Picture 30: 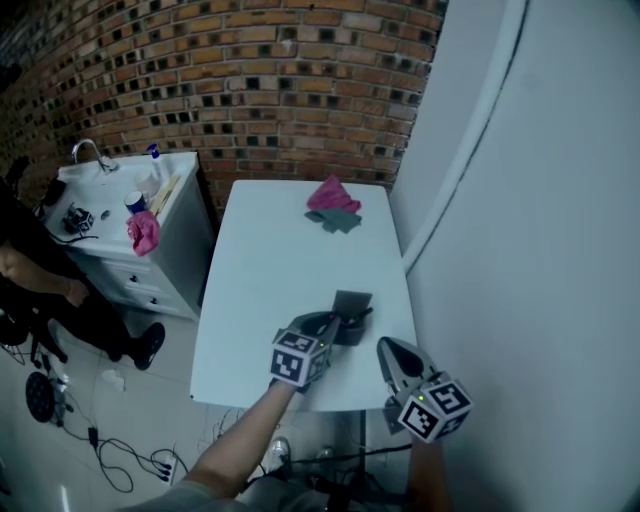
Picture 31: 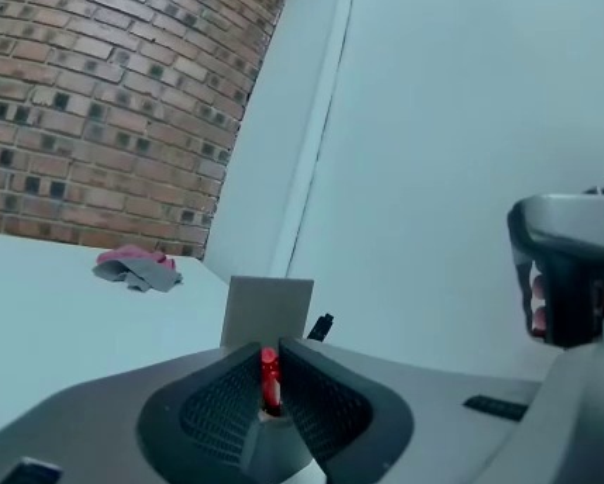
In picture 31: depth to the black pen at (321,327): 16.9 centimeters
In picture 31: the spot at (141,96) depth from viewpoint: 43.8 centimeters
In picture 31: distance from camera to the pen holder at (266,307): 13.9 centimeters
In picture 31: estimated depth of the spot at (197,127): 59.4 centimeters
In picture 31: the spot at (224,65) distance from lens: 58.9 centimeters
